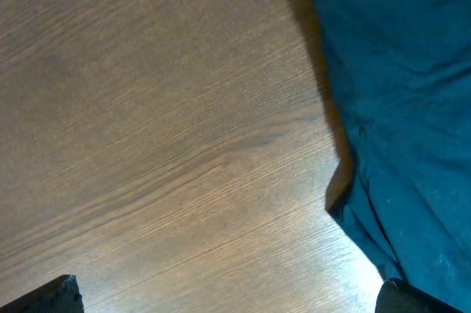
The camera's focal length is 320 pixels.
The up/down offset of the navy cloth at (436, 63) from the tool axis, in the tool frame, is 5 cm up.
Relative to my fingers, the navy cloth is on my right.
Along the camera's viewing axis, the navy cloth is 26 cm out.
